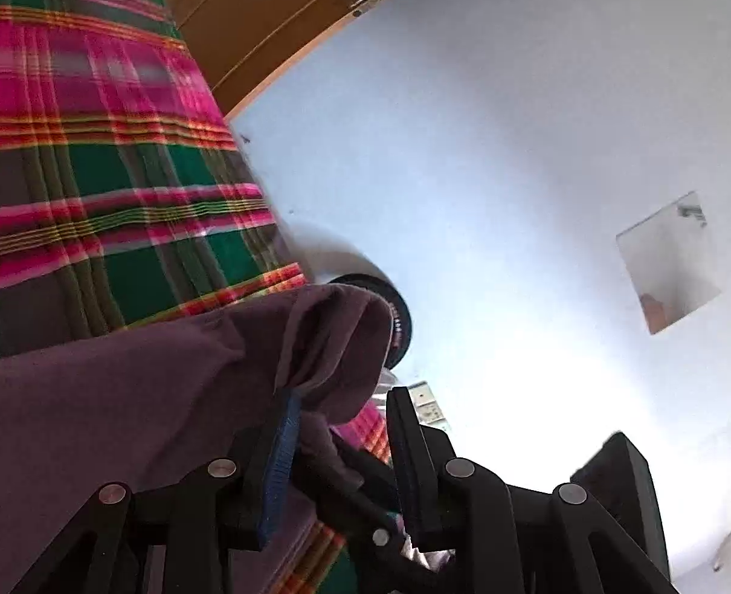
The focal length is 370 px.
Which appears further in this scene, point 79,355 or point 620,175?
point 620,175

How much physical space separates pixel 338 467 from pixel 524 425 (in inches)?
58.13

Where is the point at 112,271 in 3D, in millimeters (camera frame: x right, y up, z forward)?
(-125, 13, 155)

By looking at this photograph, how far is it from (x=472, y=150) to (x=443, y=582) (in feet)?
4.203

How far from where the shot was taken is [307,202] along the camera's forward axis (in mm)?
1449

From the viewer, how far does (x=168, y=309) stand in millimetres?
177

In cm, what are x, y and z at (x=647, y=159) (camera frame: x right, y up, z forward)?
(100.6, 48.7, 97.6)

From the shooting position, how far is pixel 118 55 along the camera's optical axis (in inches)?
7.99

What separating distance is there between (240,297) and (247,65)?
1181 mm

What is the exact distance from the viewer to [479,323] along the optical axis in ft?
4.401

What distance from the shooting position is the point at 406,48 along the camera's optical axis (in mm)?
1134

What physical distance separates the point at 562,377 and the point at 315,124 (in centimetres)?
136.8

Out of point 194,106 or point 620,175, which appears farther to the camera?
point 620,175

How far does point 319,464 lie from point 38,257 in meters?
0.155

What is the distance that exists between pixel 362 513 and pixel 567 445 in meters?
1.570

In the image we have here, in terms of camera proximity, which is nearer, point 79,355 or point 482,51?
point 79,355

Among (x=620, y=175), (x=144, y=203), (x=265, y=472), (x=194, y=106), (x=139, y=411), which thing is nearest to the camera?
(x=265, y=472)

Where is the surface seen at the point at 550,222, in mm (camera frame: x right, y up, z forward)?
(640, 257, 1165)

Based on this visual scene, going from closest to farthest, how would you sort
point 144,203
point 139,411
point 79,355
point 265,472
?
point 265,472 < point 79,355 < point 139,411 < point 144,203

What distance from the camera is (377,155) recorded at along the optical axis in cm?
130.5

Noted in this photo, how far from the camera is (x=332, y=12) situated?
907mm

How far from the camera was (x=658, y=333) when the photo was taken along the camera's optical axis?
1103mm

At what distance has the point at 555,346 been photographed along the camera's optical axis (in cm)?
126.0
